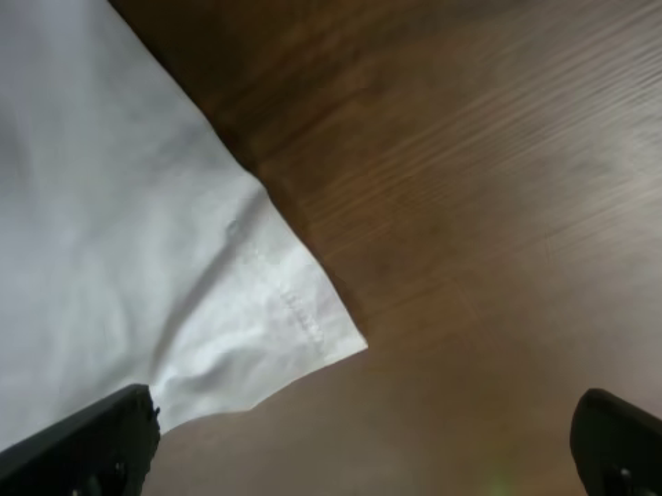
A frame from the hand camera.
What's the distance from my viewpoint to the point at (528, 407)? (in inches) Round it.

8 inches.

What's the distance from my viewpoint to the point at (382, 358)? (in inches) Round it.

7 inches.

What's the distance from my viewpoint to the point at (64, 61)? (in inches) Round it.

5 inches.

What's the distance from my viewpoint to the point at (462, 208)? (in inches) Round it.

6 inches.

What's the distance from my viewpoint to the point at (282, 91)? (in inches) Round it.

5 inches.

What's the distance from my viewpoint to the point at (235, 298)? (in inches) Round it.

7 inches.

